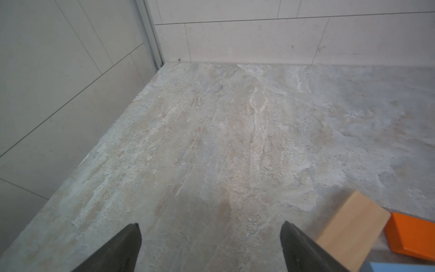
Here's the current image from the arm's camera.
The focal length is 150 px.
Input: The plain wood block @ column 350, row 233 — depth? Reply in plain English.
Output: Along the camera's viewing axis, the plain wood block @ column 350, row 233 is 5.5 in out.
Input: Within 2 in, is the end effector aimed at the plain wood block @ column 350, row 233? (Y/N)
Output: N.
